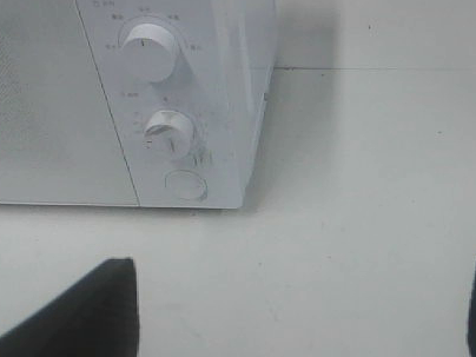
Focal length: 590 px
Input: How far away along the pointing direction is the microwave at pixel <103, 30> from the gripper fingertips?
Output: approximately 0.309 m
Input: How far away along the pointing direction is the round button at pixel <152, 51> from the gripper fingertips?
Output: approximately 0.292 m
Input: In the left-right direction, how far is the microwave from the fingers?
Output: 0.131 m left
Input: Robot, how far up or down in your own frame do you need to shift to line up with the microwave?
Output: 0.002 m up
